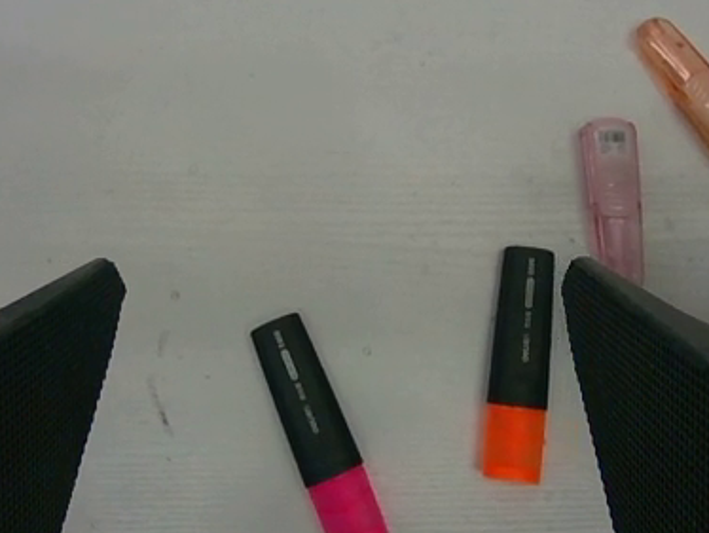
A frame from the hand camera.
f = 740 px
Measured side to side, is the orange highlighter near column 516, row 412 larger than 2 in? No.
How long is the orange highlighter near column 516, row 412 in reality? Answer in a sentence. I'd put the orange highlighter near column 516, row 412 at 4.1 in.
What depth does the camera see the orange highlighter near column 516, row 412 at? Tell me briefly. Maybe 12.9 in.
